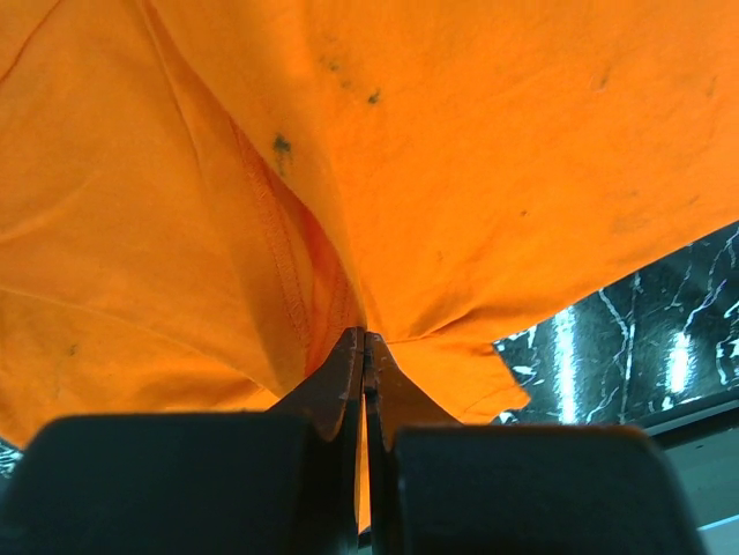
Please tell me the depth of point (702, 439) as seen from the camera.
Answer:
Close to 32.8 centimeters.
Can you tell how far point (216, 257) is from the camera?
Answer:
Depth: 18.8 centimeters.
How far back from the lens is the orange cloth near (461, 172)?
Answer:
It's 19.7 centimeters away.
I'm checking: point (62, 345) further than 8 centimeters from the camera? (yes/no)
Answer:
Yes.
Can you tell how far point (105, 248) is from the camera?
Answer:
Roughly 17.7 centimeters.
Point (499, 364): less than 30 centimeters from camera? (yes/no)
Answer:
Yes.
